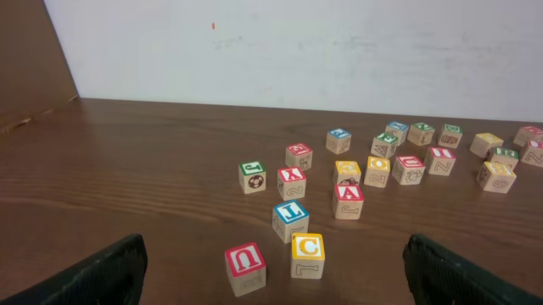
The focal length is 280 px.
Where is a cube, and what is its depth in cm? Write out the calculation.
Location: (289, 214)
Edges: (274, 229), (305, 210)
Size in the image = sqrt((305 - 274)^2 + (229 - 210)^2) = 36 px
True size: about 4.1 cm
Depth = focal length * true size / size in the image = 280 * 4.1 / 36 = 31.9 cm
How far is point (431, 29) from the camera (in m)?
0.512
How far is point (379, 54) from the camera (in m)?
0.545
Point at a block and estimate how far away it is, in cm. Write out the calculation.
Location: (246, 263)
Edges: (227, 275), (264, 262)
Size in the image = sqrt((264 - 227)^2 + (275 - 262)^2) = 39 px
True size: about 3.4 cm
Depth = focal length * true size / size in the image = 280 * 3.4 / 39 = 24.4 cm
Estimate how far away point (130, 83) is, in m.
0.633
